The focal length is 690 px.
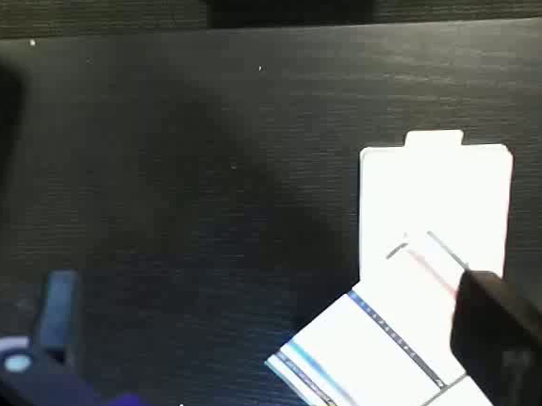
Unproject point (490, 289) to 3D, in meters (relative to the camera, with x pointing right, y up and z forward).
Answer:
(0.045, -0.019, 0.157)

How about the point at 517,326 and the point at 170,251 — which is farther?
the point at 170,251

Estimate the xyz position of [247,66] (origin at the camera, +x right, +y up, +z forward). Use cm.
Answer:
(-1.8, 9.7, 50.3)

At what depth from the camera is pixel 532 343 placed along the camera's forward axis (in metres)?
0.14

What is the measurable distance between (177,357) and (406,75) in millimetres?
277

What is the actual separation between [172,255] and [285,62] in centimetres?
16.9

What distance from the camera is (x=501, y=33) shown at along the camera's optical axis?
48.9cm

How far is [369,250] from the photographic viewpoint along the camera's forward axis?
1.728 ft

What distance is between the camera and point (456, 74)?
19.54 inches

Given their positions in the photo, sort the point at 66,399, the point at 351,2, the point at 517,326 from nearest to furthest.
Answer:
the point at 66,399 → the point at 517,326 → the point at 351,2

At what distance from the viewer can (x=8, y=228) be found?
54.6cm

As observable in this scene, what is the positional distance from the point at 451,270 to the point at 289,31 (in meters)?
0.20

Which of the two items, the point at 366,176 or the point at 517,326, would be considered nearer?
the point at 517,326

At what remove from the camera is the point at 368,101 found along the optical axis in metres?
0.50

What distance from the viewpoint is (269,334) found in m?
0.55

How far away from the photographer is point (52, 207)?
539mm

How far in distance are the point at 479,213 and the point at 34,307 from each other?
35.4 centimetres

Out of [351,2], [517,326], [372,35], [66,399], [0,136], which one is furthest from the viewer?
[351,2]

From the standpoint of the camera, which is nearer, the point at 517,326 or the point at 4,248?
the point at 517,326

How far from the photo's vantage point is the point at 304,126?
511 mm

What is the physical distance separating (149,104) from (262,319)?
0.621 feet

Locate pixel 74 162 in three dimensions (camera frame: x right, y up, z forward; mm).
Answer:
(-154, 33, 529)

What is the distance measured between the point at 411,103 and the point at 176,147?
0.17 metres
